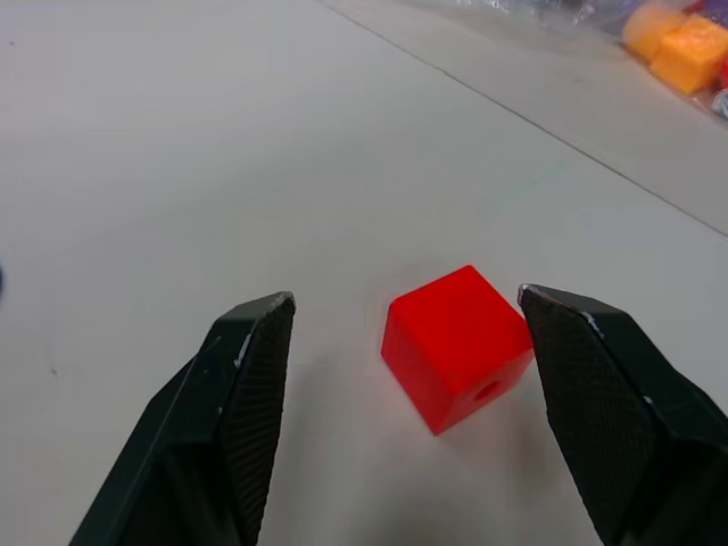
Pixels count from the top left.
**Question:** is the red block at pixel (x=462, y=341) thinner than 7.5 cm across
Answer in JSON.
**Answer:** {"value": true}

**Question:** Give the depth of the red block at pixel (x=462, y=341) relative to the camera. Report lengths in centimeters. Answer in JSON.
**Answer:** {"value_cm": 10.0}

